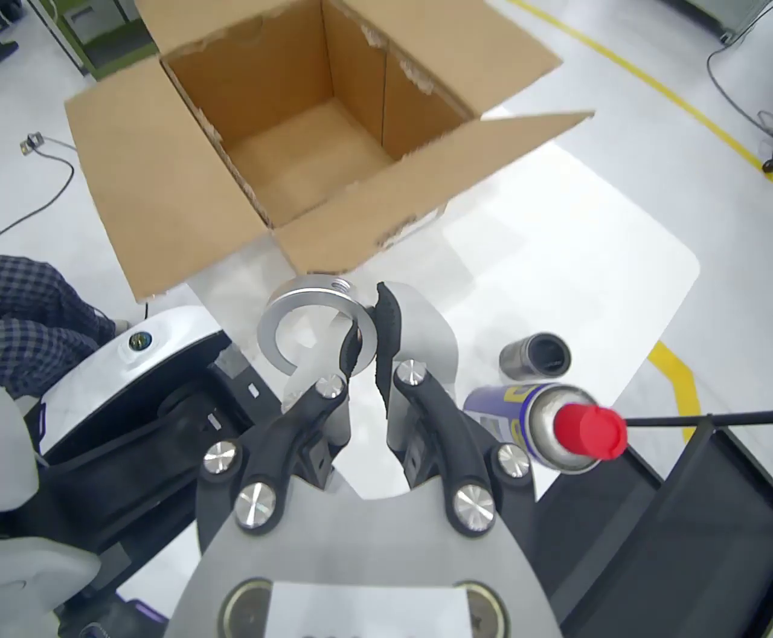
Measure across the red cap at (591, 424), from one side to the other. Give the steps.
Real size ≈ 3.1 cm
Opposite edges: (585, 455), (596, 406)
Size in pixels = sqrt((596 - 585)^2 + (455 - 406)^2) = 50 px
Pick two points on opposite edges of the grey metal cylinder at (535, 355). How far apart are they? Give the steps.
Real size ≈ 8.1 cm
Opposite edges: (499, 359), (570, 353)
Size in pixels = sqrt((570 - 499)^2 + (359 - 353)^2) = 71 px
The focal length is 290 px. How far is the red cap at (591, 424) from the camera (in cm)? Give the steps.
Distance from the camera = focal length * real size / size in pixels = 290 * 3.1 / 50 = 18.0 cm
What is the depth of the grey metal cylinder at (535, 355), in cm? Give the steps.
Distance from the camera = focal length * real size / size in pixels = 290 * 8.1 / 71 = 33.1 cm
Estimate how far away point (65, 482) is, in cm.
48.2
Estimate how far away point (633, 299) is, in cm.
38.7
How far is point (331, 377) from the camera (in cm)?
8.9
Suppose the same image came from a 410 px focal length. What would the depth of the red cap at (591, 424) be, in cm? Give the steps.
Distance from the camera = focal length * real size / size in pixels = 410 * 3.1 / 50 = 25.4 cm
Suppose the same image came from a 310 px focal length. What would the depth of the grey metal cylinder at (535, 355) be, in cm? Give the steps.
Distance from the camera = focal length * real size / size in pixels = 310 * 8.1 / 71 = 35.4 cm
